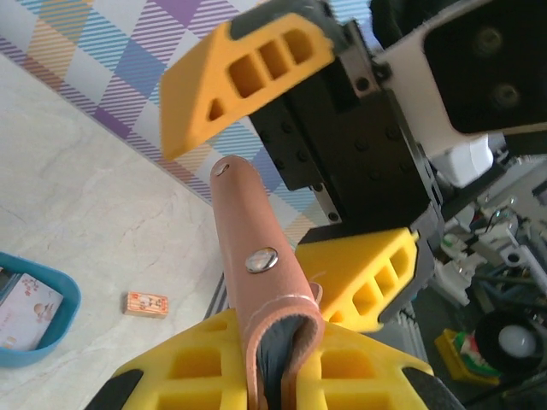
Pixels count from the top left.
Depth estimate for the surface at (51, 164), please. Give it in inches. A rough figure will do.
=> 22 in
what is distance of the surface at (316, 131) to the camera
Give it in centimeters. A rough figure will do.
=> 16 cm
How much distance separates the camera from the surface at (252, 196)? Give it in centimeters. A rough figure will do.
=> 10 cm
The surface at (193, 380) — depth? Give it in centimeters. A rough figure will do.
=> 6 cm
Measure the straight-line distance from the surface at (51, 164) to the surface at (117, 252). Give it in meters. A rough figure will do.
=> 0.19 m
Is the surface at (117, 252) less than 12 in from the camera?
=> no
